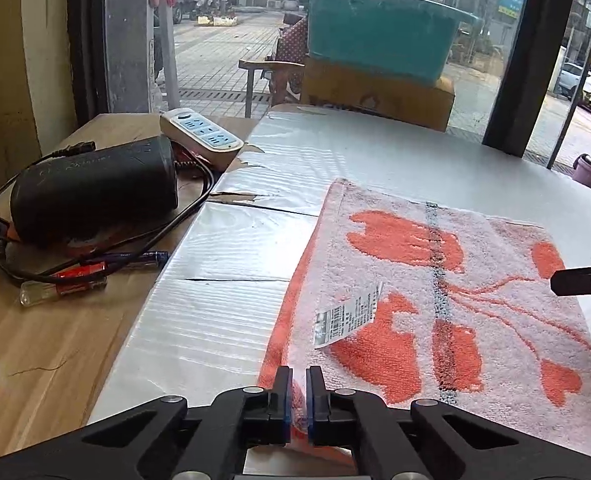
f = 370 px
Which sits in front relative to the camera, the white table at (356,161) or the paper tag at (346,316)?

The paper tag

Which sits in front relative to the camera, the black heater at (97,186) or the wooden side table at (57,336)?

The wooden side table

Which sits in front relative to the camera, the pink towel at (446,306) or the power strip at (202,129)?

The pink towel

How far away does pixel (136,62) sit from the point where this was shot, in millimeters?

~582 mm

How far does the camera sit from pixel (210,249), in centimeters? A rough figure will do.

~27 cm

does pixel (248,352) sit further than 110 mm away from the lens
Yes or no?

Yes

